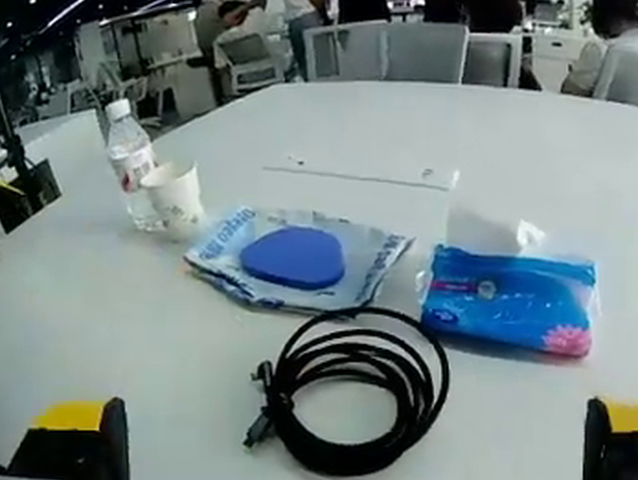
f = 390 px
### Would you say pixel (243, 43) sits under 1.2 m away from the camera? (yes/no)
no

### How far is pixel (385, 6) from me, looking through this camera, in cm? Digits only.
225.2

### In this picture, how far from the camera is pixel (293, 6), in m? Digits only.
2.411

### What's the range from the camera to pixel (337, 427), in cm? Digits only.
23.9

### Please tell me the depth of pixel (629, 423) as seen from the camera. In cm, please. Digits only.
6.1

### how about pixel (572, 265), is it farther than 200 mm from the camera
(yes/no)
yes

